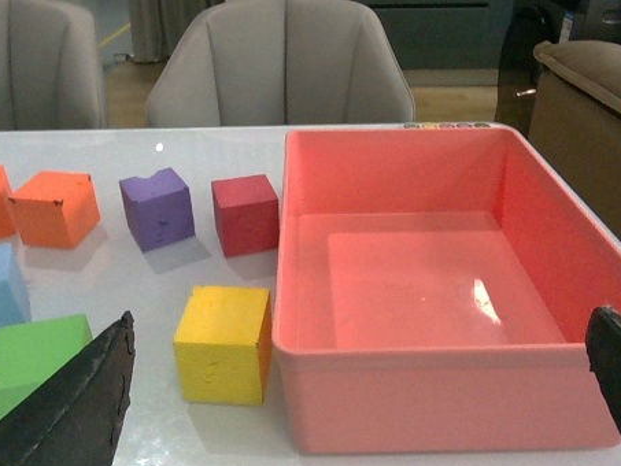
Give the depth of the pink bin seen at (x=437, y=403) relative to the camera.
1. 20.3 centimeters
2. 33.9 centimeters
2
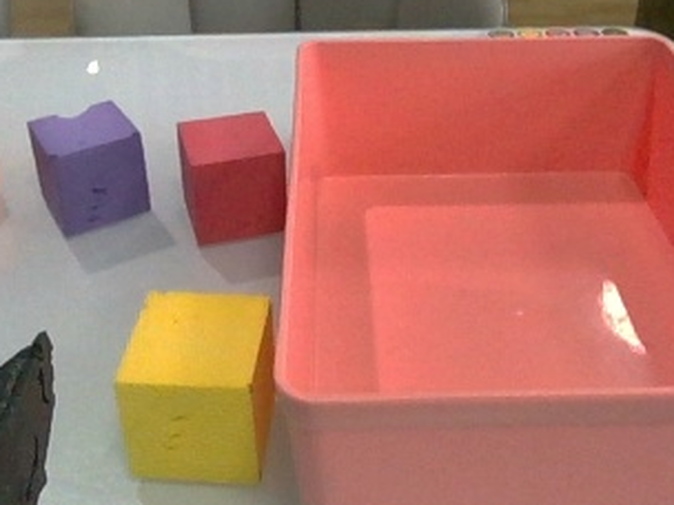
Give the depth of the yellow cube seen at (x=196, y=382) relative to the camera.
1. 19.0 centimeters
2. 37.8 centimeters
2
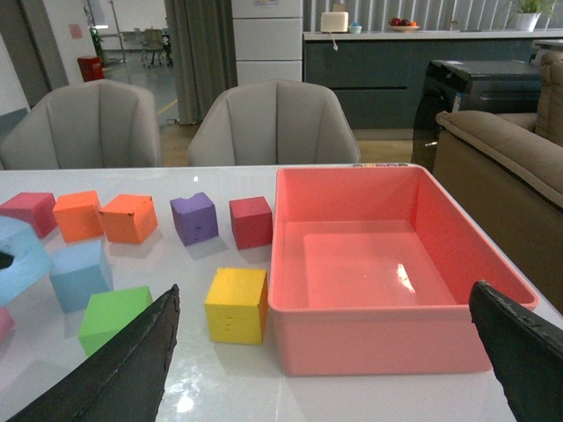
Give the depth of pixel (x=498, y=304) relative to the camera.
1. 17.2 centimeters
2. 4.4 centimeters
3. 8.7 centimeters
3
